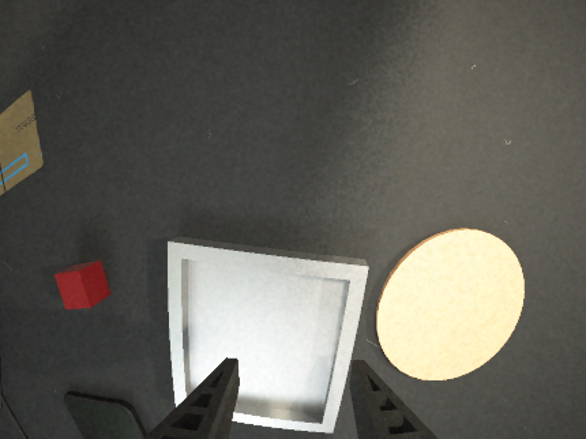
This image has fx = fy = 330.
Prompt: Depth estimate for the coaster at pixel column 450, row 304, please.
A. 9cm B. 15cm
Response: B

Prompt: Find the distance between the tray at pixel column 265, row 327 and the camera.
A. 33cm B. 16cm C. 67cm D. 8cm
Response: B

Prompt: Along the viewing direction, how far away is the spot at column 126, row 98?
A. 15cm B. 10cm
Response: A

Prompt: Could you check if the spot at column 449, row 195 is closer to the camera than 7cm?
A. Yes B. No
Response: B

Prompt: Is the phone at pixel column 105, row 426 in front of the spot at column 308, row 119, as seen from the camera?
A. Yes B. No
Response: B

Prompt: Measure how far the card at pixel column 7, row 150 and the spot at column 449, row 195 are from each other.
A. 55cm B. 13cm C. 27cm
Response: C

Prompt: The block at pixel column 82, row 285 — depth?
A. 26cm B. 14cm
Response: B

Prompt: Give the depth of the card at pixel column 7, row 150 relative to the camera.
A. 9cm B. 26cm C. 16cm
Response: C

